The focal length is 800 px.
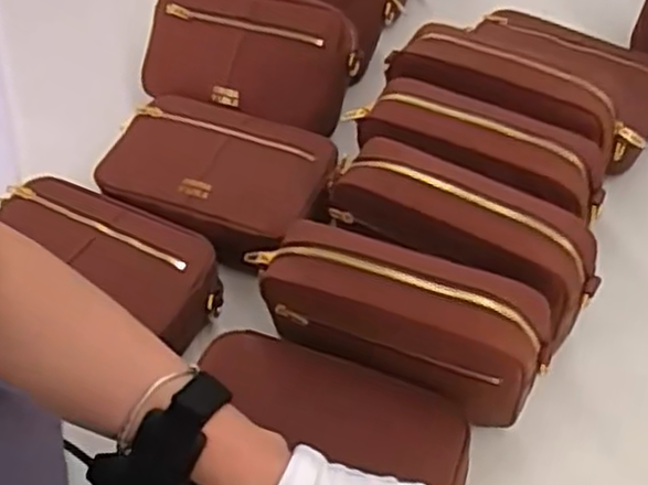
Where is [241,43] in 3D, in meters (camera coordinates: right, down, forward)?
(-0.075, -0.181, 0.728)

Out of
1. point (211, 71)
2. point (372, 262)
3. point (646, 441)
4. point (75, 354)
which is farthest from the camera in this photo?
point (211, 71)

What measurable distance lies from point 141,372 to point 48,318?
56 millimetres

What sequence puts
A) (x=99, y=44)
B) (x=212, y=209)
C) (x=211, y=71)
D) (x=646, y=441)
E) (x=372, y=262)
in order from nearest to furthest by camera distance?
1. (x=372, y=262)
2. (x=646, y=441)
3. (x=212, y=209)
4. (x=211, y=71)
5. (x=99, y=44)

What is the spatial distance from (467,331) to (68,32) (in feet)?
3.31

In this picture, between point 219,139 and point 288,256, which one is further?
point 219,139

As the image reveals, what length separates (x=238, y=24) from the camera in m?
0.73

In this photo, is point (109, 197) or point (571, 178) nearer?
point (571, 178)

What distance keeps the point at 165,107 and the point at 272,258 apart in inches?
9.19

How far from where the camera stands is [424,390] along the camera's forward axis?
53.5 cm

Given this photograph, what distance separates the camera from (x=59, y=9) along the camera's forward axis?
1.28 metres

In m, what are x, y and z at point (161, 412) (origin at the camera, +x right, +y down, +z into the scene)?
(-0.086, 0.090, 0.425)

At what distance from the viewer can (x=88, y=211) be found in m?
0.64

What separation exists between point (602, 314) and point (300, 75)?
330mm

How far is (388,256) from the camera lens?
516 millimetres

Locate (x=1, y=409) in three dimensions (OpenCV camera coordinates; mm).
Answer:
(-104, 54, 261)

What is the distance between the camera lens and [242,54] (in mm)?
725

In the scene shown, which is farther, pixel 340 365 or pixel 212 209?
pixel 212 209

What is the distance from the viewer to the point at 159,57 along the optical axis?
0.74 metres

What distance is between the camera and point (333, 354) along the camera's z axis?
21.72 inches

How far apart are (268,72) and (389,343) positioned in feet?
1.02

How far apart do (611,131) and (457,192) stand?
0.476ft

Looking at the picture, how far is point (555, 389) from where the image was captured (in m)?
0.60
